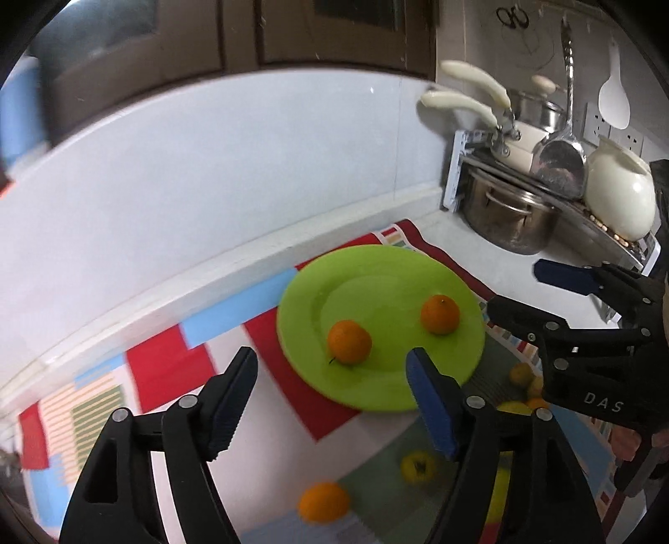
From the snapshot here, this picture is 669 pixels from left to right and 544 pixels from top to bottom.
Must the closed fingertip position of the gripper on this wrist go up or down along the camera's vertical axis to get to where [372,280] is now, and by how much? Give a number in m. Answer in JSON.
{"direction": "up", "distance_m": 0.039}

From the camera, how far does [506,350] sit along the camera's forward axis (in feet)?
0.767

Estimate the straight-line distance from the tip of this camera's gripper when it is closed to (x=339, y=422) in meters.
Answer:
0.106

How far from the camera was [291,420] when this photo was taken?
0.652ft

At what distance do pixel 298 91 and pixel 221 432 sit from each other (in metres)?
0.287

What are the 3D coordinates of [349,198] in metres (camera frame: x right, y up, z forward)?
(0.025, 0.119, 0.344)

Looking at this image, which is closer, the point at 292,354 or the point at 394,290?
the point at 292,354

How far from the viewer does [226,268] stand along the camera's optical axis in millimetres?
278

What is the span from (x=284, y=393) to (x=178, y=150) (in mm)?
245

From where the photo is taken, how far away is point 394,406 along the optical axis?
0.616 feet

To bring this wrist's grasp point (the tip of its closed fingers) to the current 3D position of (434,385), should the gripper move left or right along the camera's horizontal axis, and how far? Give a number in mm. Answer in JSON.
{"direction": "right", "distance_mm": 38}

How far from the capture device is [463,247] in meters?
0.377

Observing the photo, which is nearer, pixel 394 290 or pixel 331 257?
pixel 394 290

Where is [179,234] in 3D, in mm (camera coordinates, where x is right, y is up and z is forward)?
(-158, 51, 230)

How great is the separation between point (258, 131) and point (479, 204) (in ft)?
1.181

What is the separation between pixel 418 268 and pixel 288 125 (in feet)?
0.757

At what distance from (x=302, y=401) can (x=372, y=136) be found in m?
0.324

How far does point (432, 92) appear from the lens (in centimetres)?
27.0

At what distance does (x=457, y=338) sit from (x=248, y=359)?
0.216 meters

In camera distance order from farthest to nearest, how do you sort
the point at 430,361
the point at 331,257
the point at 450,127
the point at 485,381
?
the point at 450,127
the point at 331,257
the point at 485,381
the point at 430,361

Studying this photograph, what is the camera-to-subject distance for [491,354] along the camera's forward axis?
0.763 ft

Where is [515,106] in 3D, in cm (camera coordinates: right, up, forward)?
(29.9, 28.8, 25.9)

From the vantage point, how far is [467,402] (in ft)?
0.233

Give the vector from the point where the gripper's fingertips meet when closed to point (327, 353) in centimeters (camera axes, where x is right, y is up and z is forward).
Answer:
(-0.4, -3.0, 10.3)

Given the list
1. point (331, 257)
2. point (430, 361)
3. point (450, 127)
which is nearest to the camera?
point (430, 361)

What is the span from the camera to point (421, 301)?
28.6cm

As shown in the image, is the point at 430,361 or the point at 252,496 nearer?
the point at 430,361
